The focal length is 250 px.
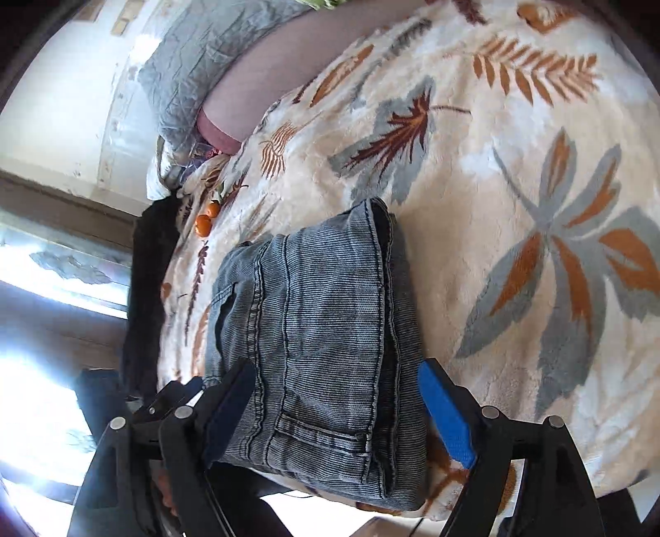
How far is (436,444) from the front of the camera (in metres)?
0.120

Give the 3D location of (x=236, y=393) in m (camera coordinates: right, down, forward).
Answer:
(-0.038, 0.039, 0.088)

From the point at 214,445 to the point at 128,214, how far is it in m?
1.582

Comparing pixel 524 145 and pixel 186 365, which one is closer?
pixel 524 145

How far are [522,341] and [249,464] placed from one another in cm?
20.5

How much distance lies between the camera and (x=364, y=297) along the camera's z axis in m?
0.149

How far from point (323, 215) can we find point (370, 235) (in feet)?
0.350

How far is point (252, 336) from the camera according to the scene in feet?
0.655

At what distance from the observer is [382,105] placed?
22.3 cm

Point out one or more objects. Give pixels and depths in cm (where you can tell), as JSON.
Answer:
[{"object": "grey quilt", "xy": [186, 62]}, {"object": "dark garment", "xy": [149, 269], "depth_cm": 63.4}, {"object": "jeans", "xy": [322, 322], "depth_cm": 16.1}]

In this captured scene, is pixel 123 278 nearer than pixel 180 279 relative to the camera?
No

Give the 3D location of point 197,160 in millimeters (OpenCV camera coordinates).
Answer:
(-440, -419, 653)

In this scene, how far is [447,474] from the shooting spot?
0.357 ft

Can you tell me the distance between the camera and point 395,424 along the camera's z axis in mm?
124

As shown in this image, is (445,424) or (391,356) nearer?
(445,424)

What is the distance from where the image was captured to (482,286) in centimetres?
12.6

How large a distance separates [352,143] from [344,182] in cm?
5.5

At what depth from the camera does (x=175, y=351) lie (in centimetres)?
47.9
